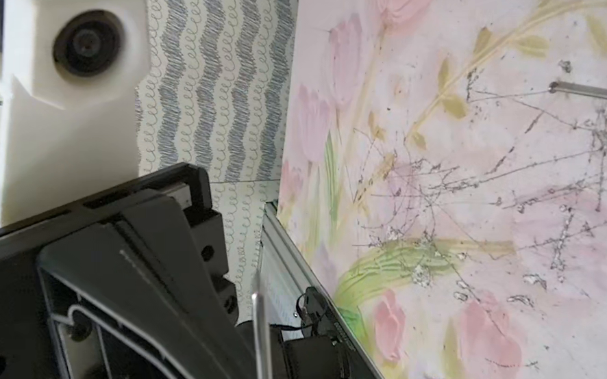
Q1. Tell me: the spot at 512,261 or the spot at 220,192, which is nearer the camera?
[A] the spot at 512,261
[B] the spot at 220,192
A1. A

Q2. Is the spot at 564,53 further back in the scene than the spot at 381,192?
[A] Yes
[B] No
A2. B

Q3. Along the viewing direction, how far away is the spot at 277,41?
[A] 34.9 cm
[B] 284.2 cm
[C] 141.3 cm
[D] 70.3 cm
A3. D

Q4. Of the spot at 444,216 and the spot at 58,296, which one is farther from the camera?
[A] the spot at 58,296
[B] the spot at 444,216
A4. B

